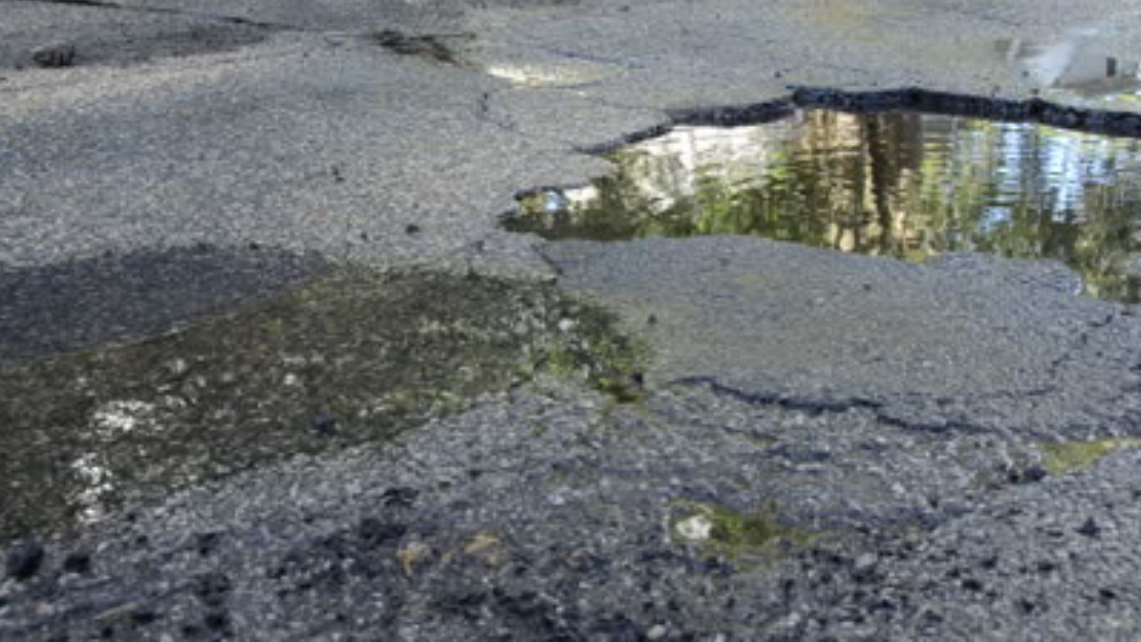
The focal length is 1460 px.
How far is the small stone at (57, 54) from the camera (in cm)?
539.8
